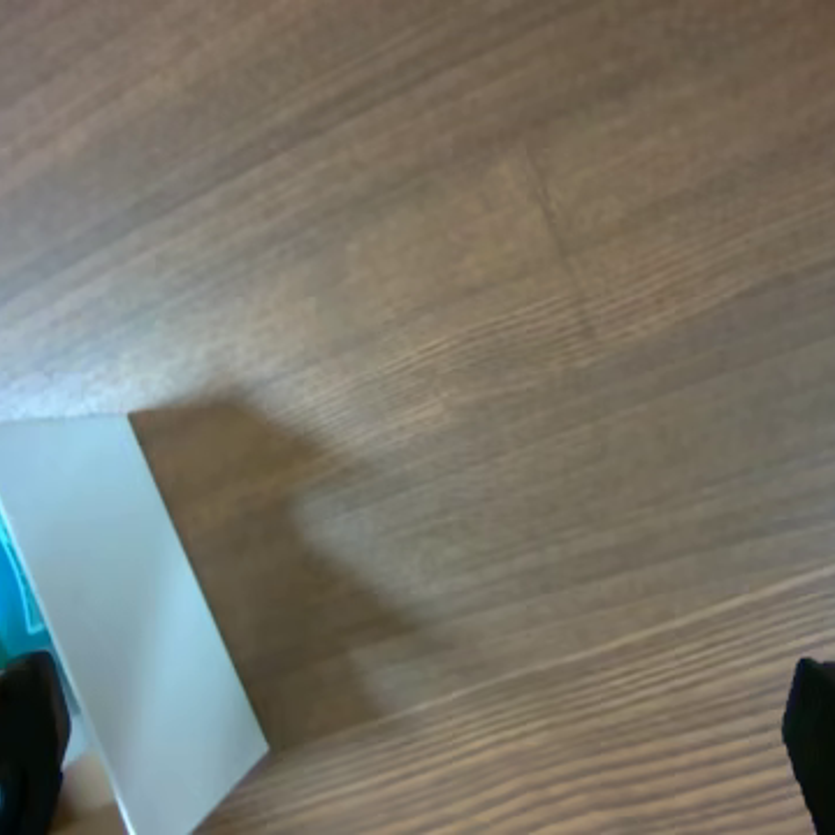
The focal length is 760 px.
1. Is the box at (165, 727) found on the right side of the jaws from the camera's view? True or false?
False
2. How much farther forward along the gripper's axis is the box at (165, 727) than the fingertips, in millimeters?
About 159 millimeters
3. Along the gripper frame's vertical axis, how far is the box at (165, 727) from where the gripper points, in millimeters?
Down 179 millimeters
